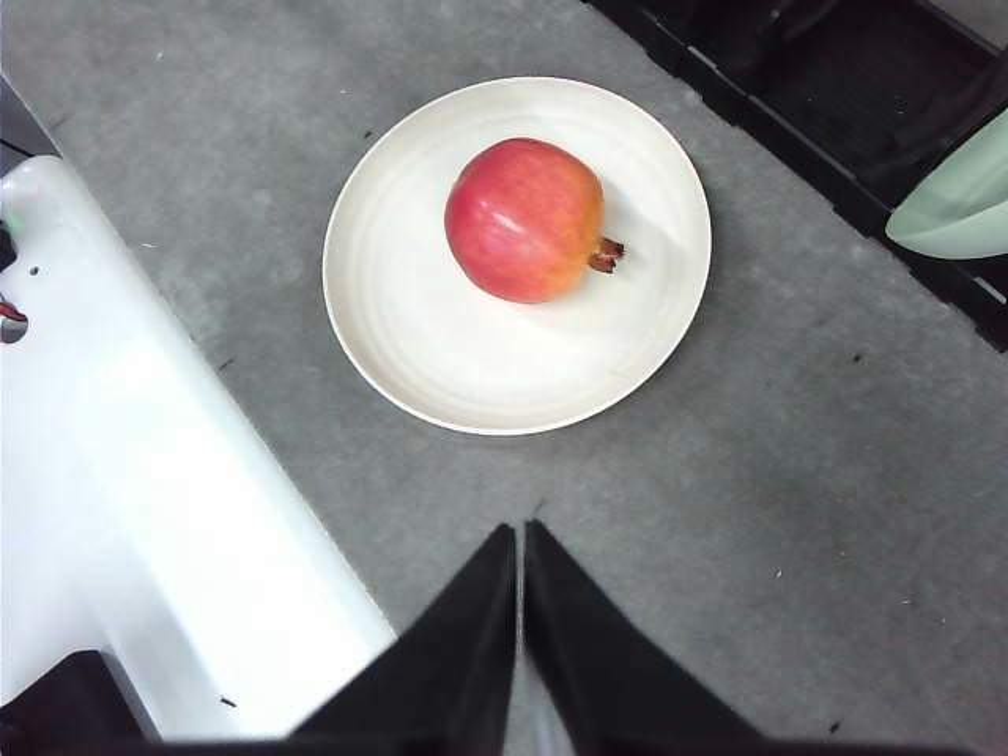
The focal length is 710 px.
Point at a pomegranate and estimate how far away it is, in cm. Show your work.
Position in the image: (528, 218)
Endpoints: (455, 260), (600, 183)
Size in the image = sqrt((600 - 455)^2 + (260 - 183)^2) = 164 px
Physical size ≈ 7.6 cm
Depth = focal length * physical size / size in the image = 710 * 7.6 / 164 = 32.9 cm
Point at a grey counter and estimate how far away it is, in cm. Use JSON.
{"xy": [788, 522], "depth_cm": 33.3}
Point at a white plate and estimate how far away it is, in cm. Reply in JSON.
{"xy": [459, 355], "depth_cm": 37.6}
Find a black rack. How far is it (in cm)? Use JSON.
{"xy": [819, 111], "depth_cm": 38.6}
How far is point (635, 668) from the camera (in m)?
0.078
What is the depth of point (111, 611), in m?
0.358
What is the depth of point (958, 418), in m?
0.336
